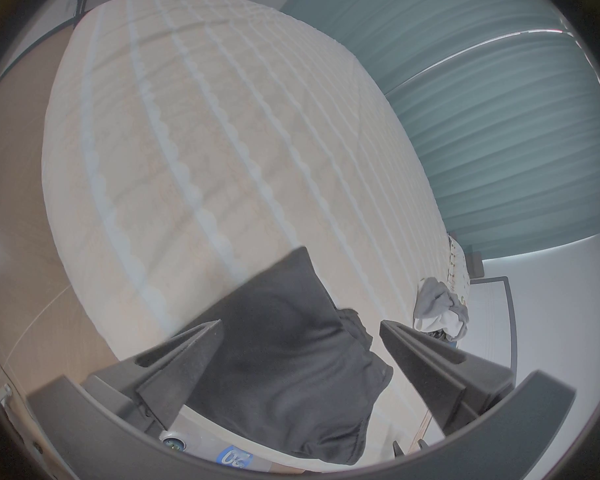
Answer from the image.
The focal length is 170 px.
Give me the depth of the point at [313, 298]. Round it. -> 19 centimetres
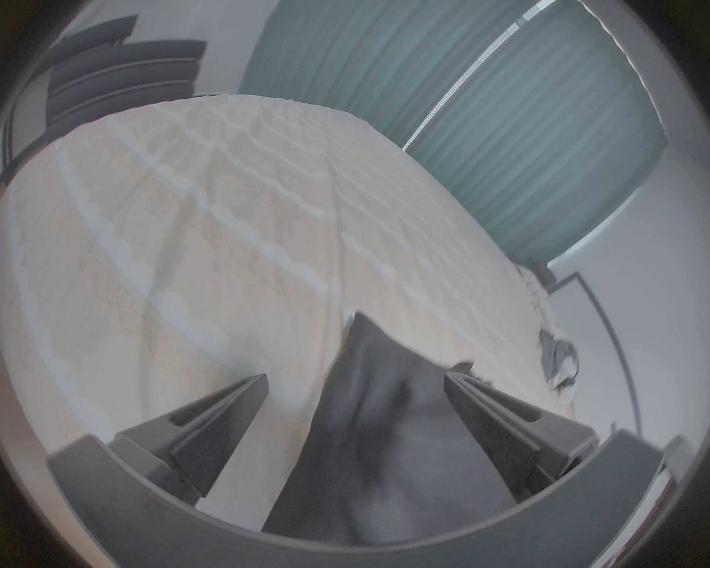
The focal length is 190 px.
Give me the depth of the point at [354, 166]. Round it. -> 34 centimetres
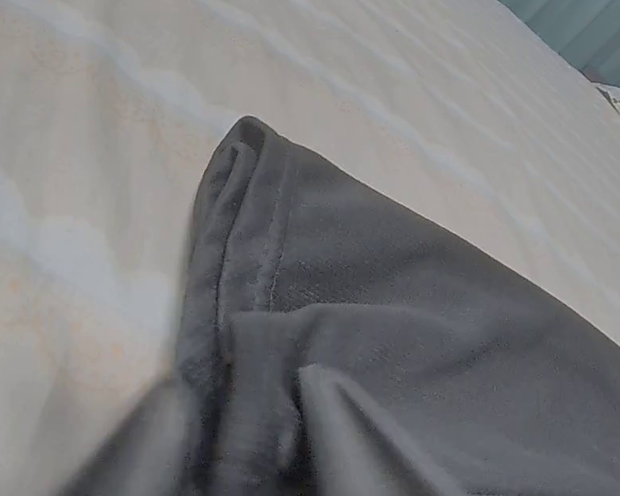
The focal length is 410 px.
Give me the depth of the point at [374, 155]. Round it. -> 19 centimetres
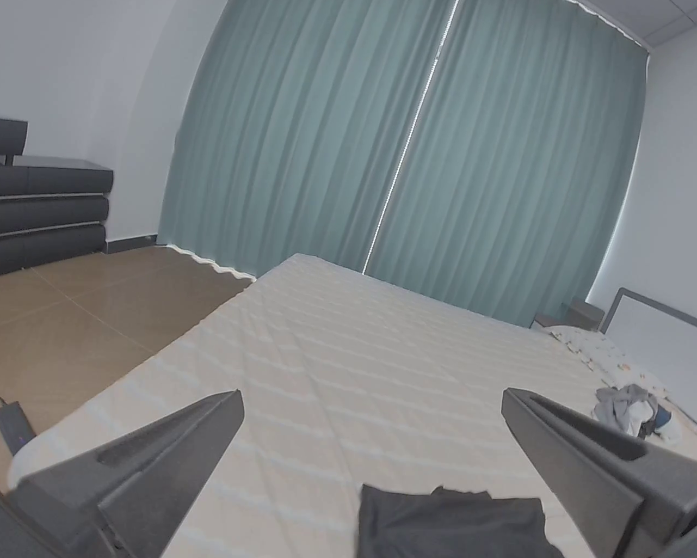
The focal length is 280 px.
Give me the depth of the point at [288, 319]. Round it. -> 80 centimetres
